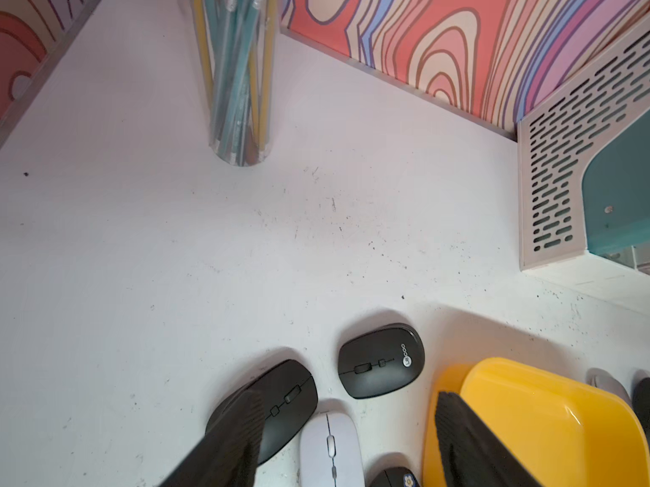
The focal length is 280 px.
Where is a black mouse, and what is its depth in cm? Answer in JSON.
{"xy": [381, 361], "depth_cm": 28.2}
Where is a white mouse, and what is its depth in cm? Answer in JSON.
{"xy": [333, 483], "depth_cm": 24.4}
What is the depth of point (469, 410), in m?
0.083
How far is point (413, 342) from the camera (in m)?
0.296
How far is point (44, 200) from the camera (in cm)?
25.7
